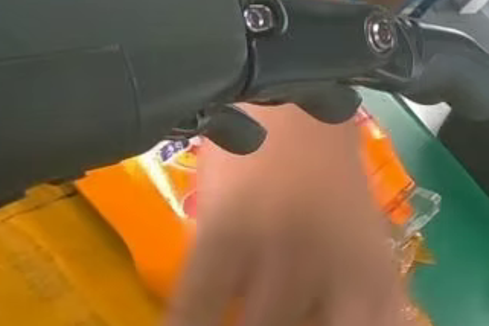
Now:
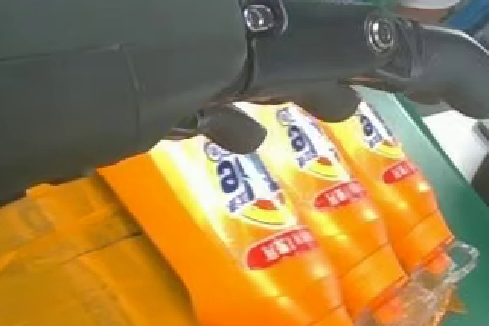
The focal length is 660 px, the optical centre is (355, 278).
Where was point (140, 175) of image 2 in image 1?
hidden
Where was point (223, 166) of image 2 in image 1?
hidden
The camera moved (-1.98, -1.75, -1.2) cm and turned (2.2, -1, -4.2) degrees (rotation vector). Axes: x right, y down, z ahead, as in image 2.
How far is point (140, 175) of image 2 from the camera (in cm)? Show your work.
Same point in image 1: hidden, so can't triangulate
Depth ~ 35.5 cm
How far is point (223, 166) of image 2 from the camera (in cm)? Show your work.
Same point in image 1: hidden, so can't triangulate
Depth ~ 35.3 cm
